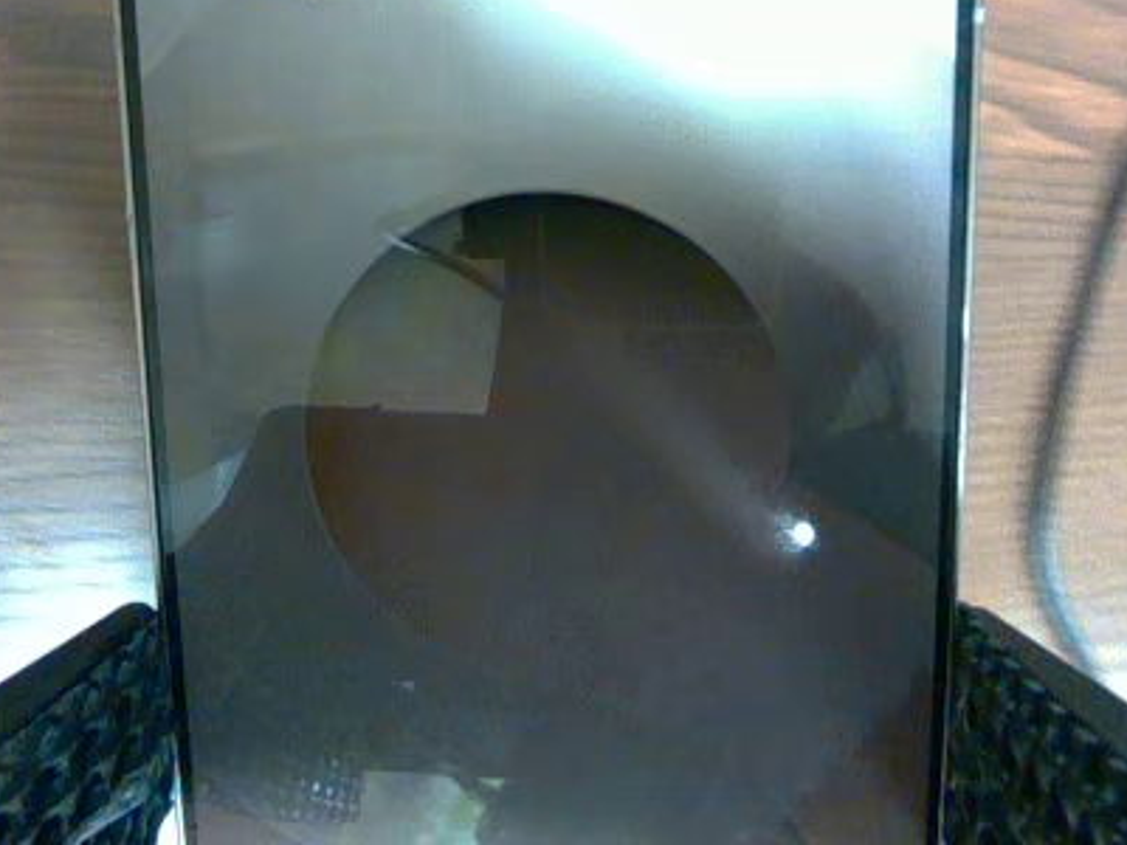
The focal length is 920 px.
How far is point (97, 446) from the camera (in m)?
0.165
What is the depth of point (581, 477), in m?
0.089
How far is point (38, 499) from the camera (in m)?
0.162
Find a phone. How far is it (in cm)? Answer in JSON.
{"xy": [553, 102], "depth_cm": 8.4}
